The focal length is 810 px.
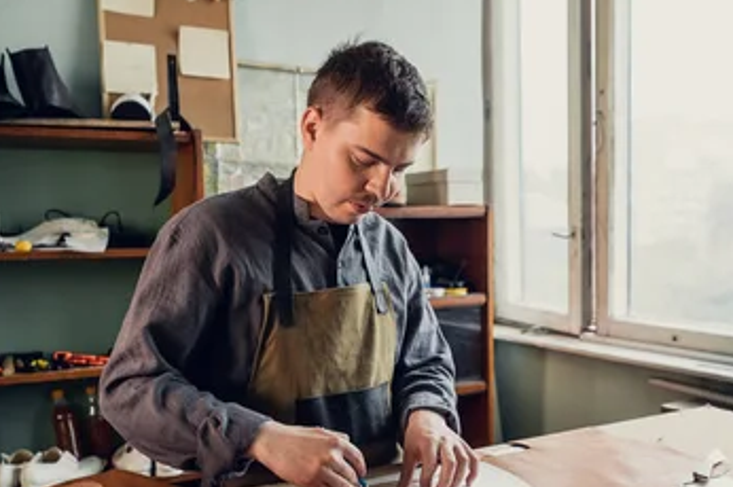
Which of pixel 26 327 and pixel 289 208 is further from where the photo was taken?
pixel 26 327

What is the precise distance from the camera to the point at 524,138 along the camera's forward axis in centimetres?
355

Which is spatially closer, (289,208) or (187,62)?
(289,208)

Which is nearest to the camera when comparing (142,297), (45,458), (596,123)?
(142,297)

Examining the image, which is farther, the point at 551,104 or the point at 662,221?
the point at 551,104

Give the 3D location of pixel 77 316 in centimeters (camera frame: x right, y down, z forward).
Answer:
(-96, 25, 284)

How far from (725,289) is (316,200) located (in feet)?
5.26

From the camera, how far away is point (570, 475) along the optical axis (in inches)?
50.9

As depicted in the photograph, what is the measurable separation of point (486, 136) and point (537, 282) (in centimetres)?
70

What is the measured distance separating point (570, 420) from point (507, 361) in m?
0.44

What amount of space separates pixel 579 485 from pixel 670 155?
1.81 metres

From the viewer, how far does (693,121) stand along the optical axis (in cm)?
266

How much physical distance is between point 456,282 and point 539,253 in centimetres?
56

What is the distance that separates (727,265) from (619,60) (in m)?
0.89

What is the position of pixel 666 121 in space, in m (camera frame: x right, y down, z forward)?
(1.05, -0.43, 2.77)

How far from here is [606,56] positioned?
2929mm

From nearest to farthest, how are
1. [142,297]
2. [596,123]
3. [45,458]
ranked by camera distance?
1. [142,297]
2. [45,458]
3. [596,123]

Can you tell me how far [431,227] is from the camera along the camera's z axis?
11.0 ft

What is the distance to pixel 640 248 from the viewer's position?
9.47ft

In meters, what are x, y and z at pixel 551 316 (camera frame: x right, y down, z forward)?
(0.75, 0.30, 3.22)

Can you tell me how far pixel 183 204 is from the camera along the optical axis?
2.74 m

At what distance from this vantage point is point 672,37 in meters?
2.76

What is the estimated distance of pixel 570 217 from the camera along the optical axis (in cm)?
307
